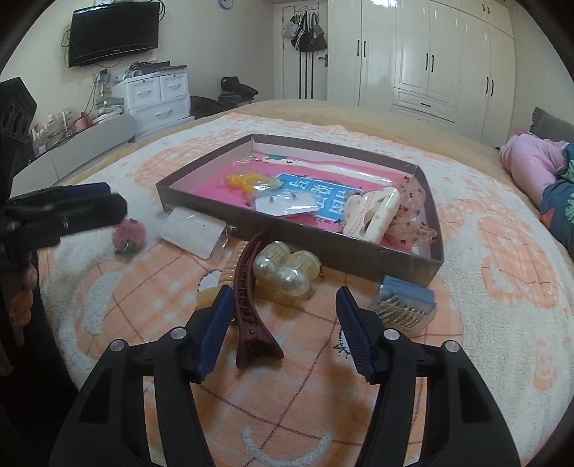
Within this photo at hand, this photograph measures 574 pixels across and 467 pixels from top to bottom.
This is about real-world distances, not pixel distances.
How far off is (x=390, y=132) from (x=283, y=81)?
9.591ft

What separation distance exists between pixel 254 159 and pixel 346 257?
273mm

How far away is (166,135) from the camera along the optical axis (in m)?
0.54

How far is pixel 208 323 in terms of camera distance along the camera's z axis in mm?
80

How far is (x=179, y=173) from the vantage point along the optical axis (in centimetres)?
25.6

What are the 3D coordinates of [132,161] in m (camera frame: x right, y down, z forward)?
(-0.355, -0.174, 0.402)

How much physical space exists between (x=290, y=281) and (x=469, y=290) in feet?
0.56

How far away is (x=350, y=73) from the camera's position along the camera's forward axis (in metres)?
1.94

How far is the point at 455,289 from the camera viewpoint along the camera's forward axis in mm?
152

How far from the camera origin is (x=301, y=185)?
0.28 m

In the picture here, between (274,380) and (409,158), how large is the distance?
464 mm

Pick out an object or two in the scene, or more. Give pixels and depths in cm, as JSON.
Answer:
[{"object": "dark red hair clip", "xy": [250, 298], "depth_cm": 12.7}, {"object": "blue pin box", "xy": [405, 305], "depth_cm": 12.0}]

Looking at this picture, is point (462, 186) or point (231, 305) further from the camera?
point (462, 186)

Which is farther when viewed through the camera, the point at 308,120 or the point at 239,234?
the point at 308,120

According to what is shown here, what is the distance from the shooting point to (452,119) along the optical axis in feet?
5.48

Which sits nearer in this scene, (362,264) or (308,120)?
(362,264)

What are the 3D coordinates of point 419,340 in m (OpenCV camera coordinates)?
(0.095, 0.073, 0.121)

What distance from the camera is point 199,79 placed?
167.7 cm
